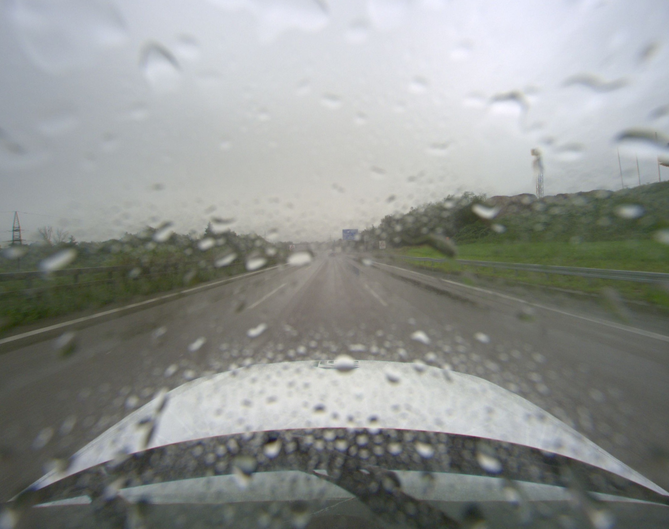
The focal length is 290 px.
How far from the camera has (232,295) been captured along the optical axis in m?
10.5

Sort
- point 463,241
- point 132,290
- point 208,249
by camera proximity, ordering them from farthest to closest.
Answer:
point 463,241 → point 208,249 → point 132,290

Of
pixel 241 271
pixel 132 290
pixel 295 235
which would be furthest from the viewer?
pixel 295 235

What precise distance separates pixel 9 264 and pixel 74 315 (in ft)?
6.94

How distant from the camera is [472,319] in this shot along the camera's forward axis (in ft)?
21.1

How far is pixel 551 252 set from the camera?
62.6 feet

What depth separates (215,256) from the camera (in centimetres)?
2003

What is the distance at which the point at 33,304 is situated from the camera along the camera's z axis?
7.15 metres

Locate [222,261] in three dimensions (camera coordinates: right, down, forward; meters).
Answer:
(-7.75, -0.24, 20.23)

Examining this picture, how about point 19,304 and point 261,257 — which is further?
point 261,257

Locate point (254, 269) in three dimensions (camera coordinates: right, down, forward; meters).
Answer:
(-7.08, 0.44, 25.92)

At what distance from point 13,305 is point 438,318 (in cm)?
940

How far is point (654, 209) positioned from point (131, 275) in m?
44.3

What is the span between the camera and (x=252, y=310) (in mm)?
7808

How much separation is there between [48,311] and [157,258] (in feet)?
18.5

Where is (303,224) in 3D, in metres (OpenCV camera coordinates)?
(-6.94, -8.62, 64.21)

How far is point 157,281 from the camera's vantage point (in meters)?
11.9

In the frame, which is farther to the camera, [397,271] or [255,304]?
[397,271]

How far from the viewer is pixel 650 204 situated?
102ft

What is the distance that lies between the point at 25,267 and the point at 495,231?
191 feet

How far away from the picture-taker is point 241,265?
2297cm

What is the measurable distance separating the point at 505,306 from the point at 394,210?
174ft

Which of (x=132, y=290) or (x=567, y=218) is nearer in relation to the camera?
(x=132, y=290)
